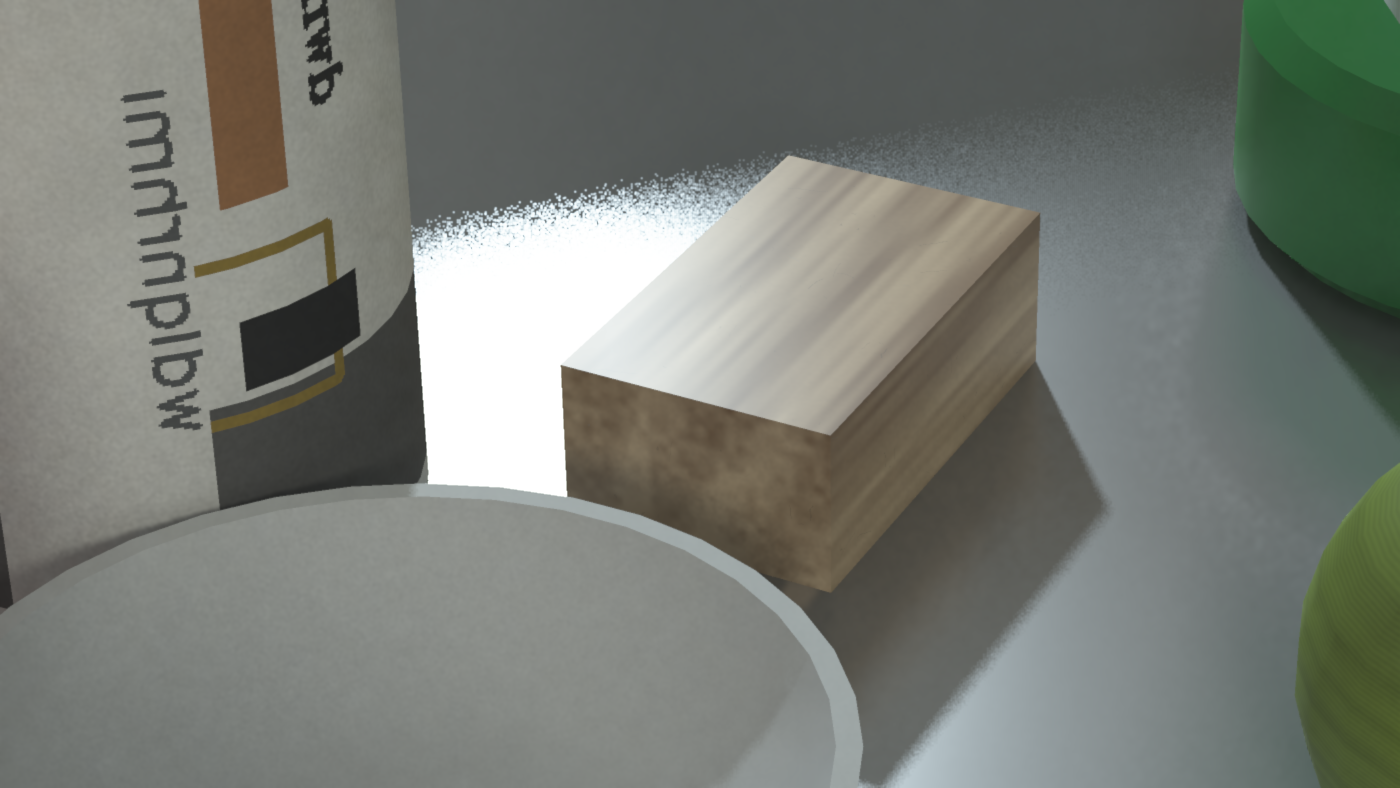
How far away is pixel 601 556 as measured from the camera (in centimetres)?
43.9

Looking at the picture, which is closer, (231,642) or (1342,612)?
(1342,612)

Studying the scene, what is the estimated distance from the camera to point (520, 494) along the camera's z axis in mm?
445

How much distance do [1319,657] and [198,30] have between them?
0.144m

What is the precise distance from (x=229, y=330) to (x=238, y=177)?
0.066 feet

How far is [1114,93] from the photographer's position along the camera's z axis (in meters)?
0.587

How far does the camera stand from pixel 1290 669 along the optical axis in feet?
1.477

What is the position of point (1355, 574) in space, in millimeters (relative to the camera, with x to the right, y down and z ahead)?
(71, 19, 391)

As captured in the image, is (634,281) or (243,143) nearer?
(243,143)

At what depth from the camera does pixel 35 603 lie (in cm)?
42.7

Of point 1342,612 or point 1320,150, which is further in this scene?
point 1320,150

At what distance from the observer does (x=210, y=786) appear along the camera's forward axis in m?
0.427

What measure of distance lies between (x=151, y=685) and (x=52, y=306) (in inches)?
1.84

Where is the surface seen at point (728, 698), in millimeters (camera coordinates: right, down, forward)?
(3, 36, 424)

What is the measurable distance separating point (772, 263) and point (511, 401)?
4.4 centimetres

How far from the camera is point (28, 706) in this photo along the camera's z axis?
0.421 m

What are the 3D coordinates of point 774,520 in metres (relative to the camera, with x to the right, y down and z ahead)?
(0.010, 0.016, 0.466)

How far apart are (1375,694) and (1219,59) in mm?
229

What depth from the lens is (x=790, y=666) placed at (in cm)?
41.7

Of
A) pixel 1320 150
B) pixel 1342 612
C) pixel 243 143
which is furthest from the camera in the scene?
pixel 1320 150

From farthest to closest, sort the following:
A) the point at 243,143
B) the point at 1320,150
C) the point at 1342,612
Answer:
the point at 1320,150, the point at 243,143, the point at 1342,612

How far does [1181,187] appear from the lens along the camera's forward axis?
559 mm

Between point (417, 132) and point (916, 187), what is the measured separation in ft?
0.341
